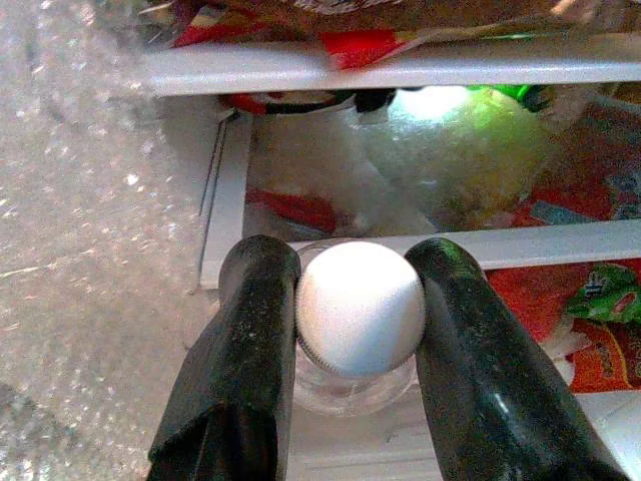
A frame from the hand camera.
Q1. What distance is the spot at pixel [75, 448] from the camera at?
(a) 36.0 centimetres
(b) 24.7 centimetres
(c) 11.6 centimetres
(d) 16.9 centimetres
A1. (d)

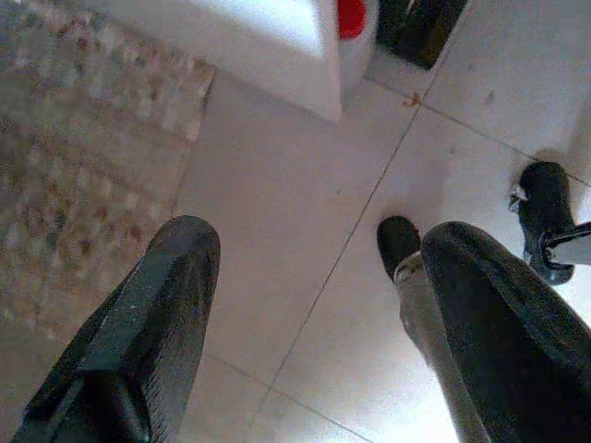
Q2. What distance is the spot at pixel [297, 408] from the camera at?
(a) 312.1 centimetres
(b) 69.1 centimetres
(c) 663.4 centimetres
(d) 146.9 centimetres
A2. (b)

